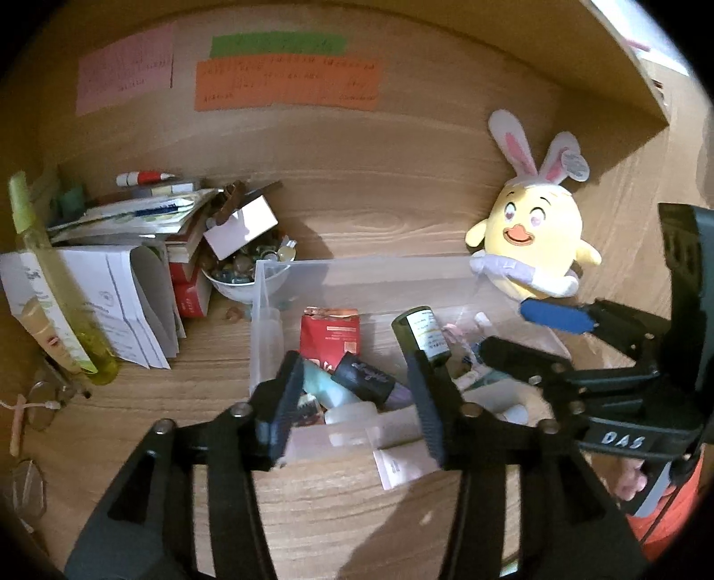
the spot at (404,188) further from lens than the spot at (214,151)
yes
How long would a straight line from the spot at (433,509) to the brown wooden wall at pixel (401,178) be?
Straight line: 363mm.
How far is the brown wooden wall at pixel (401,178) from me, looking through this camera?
I'd estimate 338mm.
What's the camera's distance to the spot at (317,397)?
That's 196mm.
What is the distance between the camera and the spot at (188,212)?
About 182mm.
